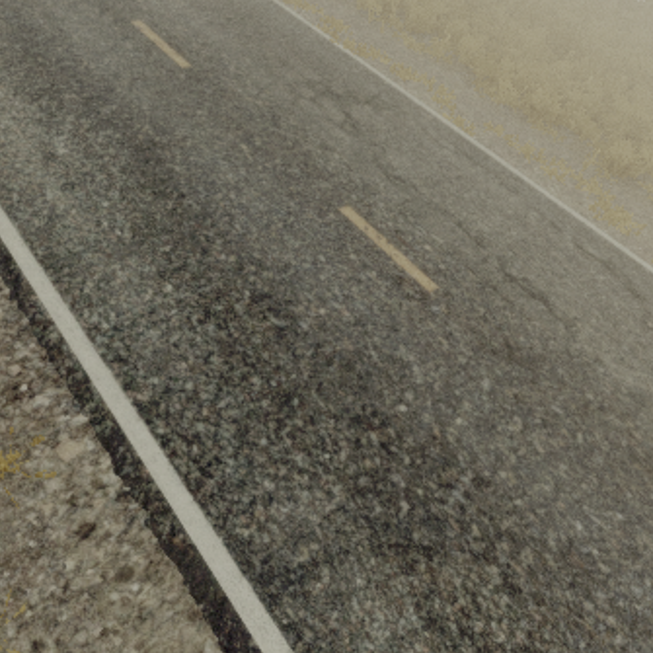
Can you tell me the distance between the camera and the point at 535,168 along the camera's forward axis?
10.4 metres

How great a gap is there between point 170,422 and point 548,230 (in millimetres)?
6026

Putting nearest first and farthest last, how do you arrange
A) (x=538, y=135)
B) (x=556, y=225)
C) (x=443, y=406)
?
(x=443, y=406) → (x=556, y=225) → (x=538, y=135)

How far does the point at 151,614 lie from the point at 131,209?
3919mm

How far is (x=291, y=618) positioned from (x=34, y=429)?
2360 mm

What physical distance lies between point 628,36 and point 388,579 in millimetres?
17376

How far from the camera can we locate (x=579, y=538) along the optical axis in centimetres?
560

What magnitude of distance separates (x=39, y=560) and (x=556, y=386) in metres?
4.95

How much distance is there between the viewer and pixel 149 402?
514 cm

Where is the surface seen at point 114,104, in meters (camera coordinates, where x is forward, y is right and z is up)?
(7.56, -2.78, 2.91)

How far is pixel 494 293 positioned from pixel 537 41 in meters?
9.12

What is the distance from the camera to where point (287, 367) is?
5771mm

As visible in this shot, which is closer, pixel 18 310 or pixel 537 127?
pixel 18 310

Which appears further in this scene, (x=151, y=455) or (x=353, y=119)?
(x=353, y=119)

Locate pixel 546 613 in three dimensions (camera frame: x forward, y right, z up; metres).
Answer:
(5.10, 1.56, -2.03)

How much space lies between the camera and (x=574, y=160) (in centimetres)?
1107

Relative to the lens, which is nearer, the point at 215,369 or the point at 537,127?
the point at 215,369

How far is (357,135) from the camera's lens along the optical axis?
8889 millimetres

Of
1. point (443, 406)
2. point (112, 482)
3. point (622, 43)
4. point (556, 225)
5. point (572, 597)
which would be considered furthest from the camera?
point (622, 43)

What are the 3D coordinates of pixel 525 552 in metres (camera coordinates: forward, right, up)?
(5.36, 1.50, -1.70)

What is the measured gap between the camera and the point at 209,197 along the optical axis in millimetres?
6928

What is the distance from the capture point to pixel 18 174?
20.7 feet

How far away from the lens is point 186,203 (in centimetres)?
676
